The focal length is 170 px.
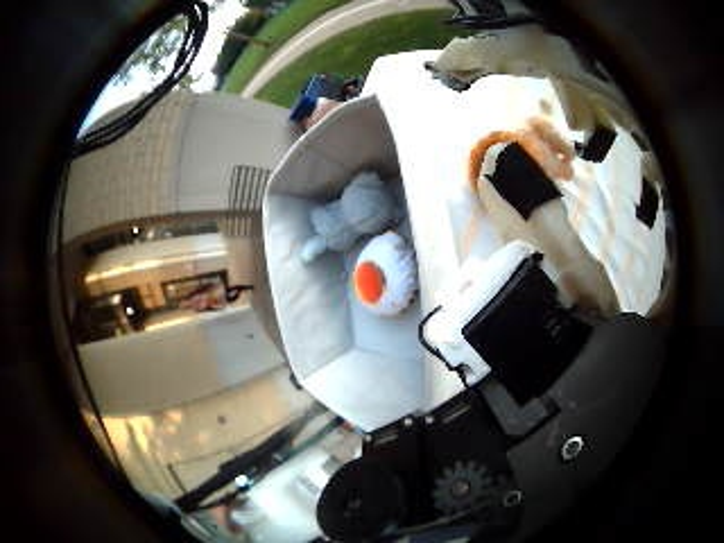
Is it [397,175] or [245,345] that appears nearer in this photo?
[397,175]

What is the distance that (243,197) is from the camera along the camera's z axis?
3.246ft

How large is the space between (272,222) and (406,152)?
0.764 feet

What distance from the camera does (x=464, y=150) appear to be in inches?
7.40

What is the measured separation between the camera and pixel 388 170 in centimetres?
23.9

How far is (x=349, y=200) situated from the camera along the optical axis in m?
0.232

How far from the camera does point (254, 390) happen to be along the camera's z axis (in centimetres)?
227.4

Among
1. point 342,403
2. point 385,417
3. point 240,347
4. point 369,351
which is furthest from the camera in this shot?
point 240,347

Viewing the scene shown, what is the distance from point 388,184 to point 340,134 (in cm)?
12.3

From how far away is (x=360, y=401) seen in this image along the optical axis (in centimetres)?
20.3

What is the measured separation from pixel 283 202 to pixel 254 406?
343.6 cm

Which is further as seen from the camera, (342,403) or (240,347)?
(240,347)

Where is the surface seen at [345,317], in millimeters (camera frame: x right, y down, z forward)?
(-34, 105, 346)

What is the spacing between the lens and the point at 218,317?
3.209 meters

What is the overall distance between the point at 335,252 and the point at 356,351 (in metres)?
0.213

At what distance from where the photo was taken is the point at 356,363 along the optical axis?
29.8 centimetres

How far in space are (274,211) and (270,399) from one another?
343.1cm

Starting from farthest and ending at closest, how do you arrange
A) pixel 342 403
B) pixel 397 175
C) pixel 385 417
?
pixel 397 175 > pixel 342 403 > pixel 385 417

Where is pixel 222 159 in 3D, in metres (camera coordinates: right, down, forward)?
(-0.896, -0.696, 0.791)

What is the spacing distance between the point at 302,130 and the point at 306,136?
1348 mm

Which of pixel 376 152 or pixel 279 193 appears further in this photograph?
pixel 279 193

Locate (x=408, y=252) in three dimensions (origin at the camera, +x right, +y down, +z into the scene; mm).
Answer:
(63, -20, 225)

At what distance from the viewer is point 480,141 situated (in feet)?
0.425
